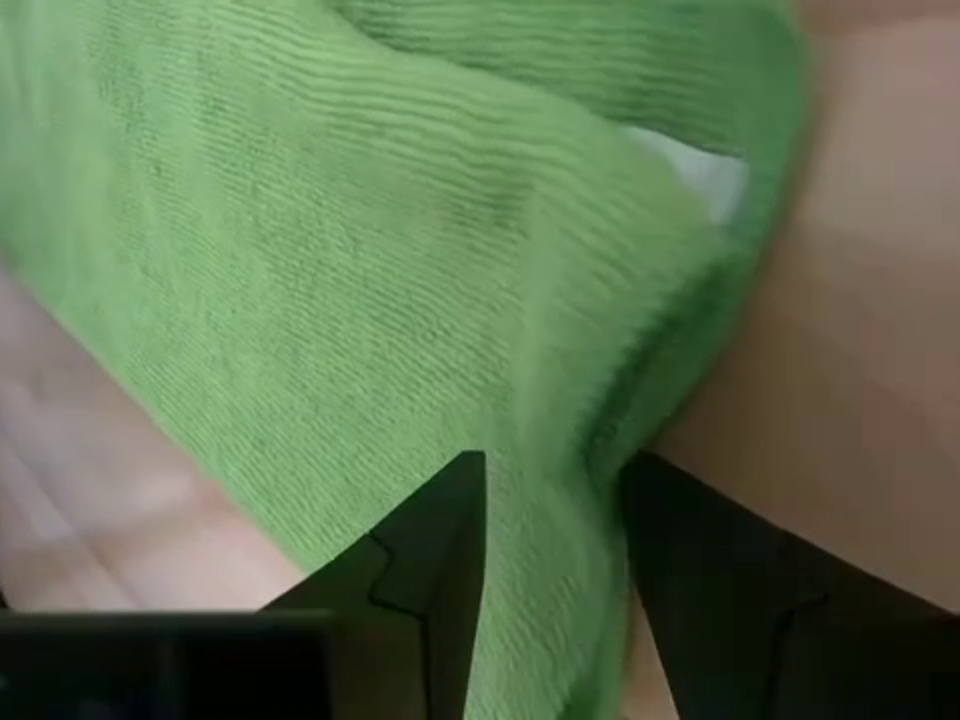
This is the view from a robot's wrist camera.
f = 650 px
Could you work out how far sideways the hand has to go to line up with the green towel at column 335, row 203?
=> 0.049 meters to the left
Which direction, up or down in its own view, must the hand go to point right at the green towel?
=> Up
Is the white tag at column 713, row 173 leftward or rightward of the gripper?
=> Right
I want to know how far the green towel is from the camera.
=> 0.145 meters
